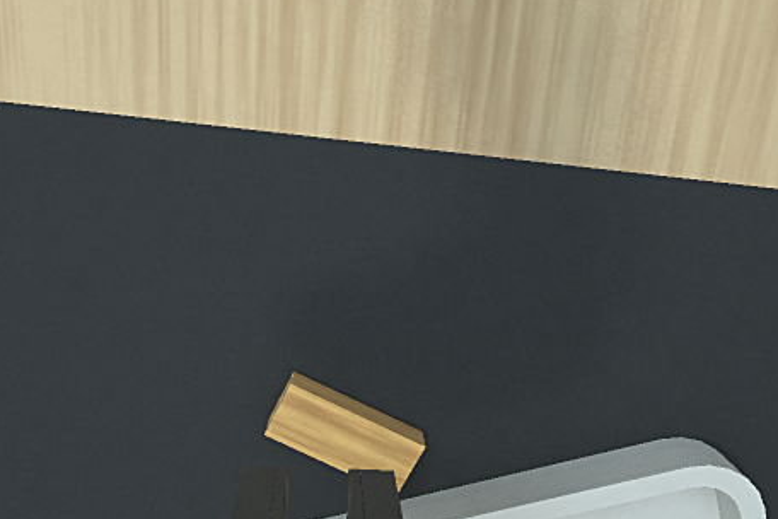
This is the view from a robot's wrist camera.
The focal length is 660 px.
Is the robot's tool lined up with the block, allowing 5 centimeters of error?
=> yes
Is the robot's tool lined up with the spot at column 606, row 205, allowing 4 centimeters of error?
=> no
Please state the horizontal and vertical adjustment that aligns the gripper's axis with the spot at column 29, row 145. Reply in plain English.
=> 9.4 centimeters to the left and 6.3 centimeters up in the gripper's frame.
how far ahead of the gripper tips is the block along its axis
Tell me briefly.
=> 9.3 centimeters more.
Along the approach direction, how far must the gripper still advance to reach the spot at column 29, row 145? Tell me briefly.
=> Around 10.7 centimeters to go.
Moving forward 4.6 centimeters along where it's aimed, does the hand stay short of the spot at column 606, row 205?
=> yes
